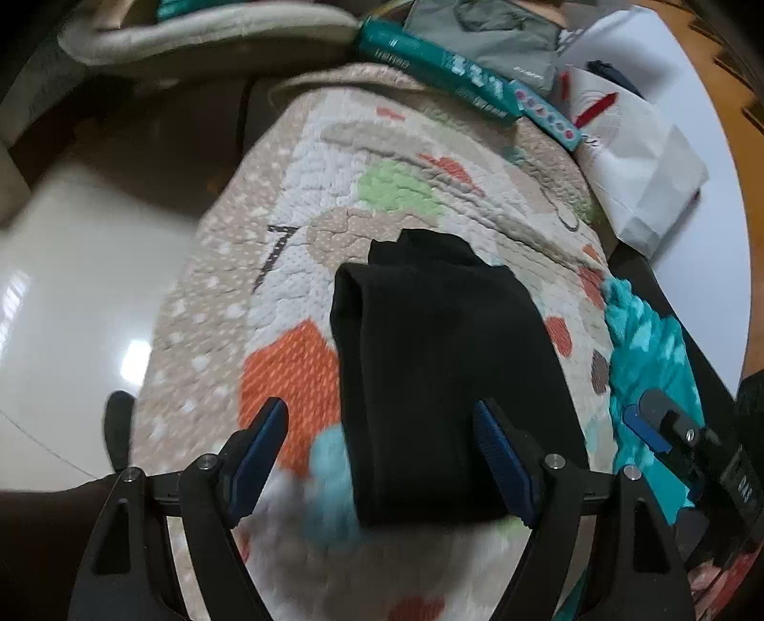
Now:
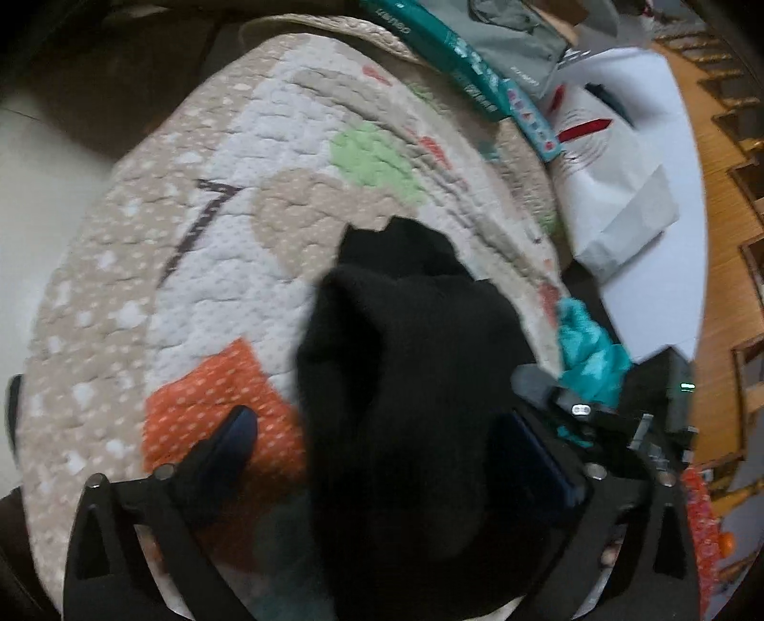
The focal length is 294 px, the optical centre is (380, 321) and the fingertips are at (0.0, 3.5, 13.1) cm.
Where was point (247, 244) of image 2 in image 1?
[307, 262]
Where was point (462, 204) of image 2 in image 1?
[482, 208]
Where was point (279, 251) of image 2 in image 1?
[329, 264]
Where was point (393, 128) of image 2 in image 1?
[409, 159]
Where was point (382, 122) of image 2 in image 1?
[398, 156]
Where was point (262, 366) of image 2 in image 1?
[323, 334]
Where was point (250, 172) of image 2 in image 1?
[303, 216]
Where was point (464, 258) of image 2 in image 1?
[485, 253]
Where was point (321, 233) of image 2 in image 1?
[357, 249]
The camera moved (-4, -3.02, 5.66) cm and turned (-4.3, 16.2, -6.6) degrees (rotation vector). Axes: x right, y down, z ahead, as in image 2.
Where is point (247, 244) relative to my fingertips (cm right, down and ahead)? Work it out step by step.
Same point in image 1: (307, 262)
Lens distortion: too large to triangulate
Estimated depth: about 12.3 cm
Right of the camera: about -6.2 cm
Down from the camera: about -3.6 cm
Offset = (right, down, depth) - fingertips = (-6.2, -3.6, 12.3) - (0.0, 3.5, 13.1) = (-6.2, -7.1, -0.8) cm
Between the fingers? no
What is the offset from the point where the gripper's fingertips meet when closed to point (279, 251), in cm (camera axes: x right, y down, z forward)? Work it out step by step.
Same point in image 1: (329, 264)
Lens distortion: too large to triangulate
Estimated depth: about 13.2 cm
Right of the camera: about -4.9 cm
Down from the camera: about -3.4 cm
Offset = (right, down, depth) - fingertips = (-4.9, -3.4, 13.2) - (0.0, 3.5, 13.1) = (-4.9, -6.9, 0.1) cm
Between the fingers? no
